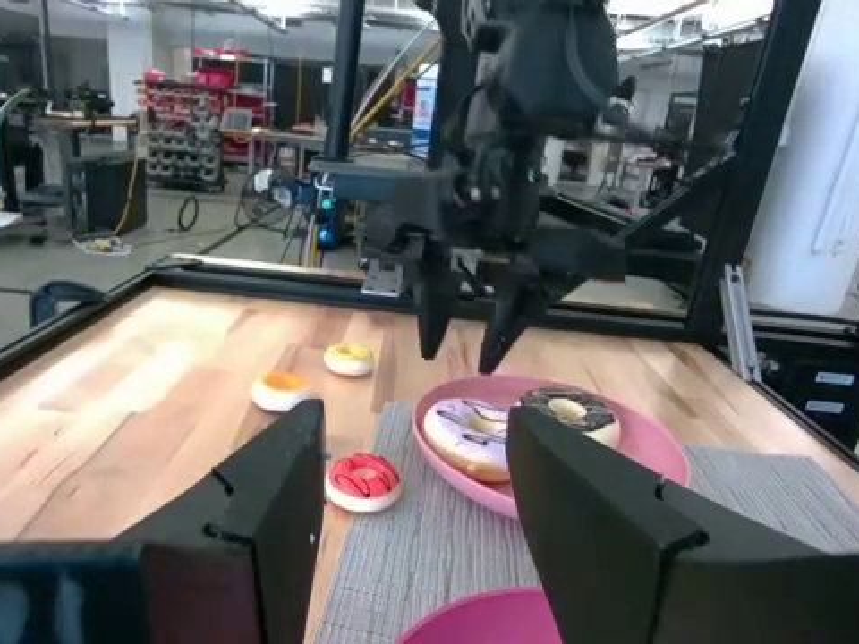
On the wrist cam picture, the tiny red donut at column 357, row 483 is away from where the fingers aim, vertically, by 17 centimeters down.
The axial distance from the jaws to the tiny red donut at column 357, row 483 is 22 centimeters.
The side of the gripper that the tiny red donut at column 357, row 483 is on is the left.
